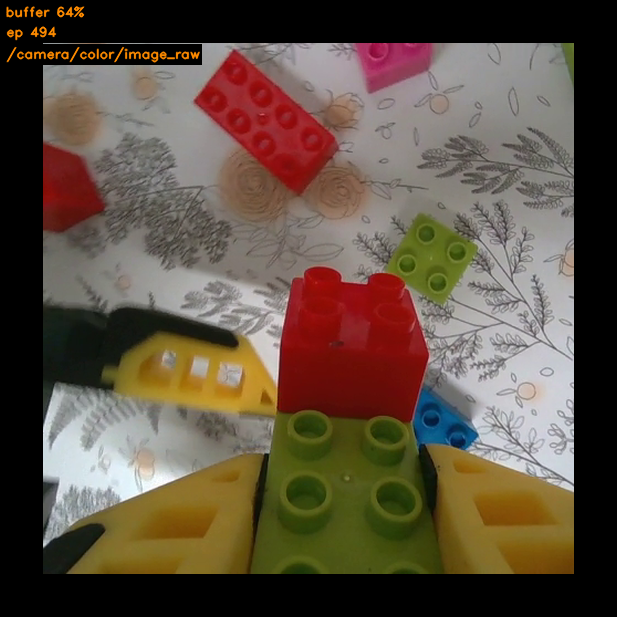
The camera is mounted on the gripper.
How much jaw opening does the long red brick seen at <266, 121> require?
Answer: 3.1 cm
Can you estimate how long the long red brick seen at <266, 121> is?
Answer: 6.6 cm
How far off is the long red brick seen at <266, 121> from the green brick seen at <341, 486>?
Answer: 17.2 cm
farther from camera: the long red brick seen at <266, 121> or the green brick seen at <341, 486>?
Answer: the long red brick
